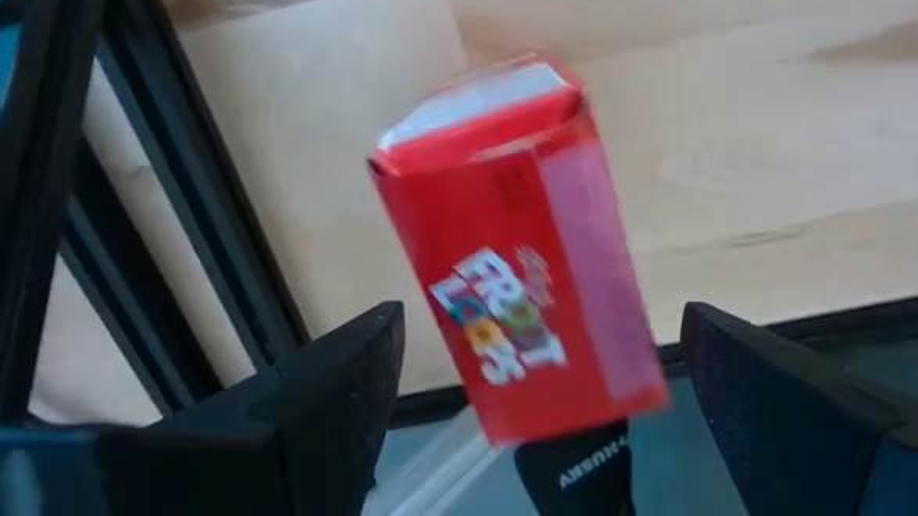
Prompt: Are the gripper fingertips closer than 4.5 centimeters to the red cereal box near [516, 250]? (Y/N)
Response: Y.

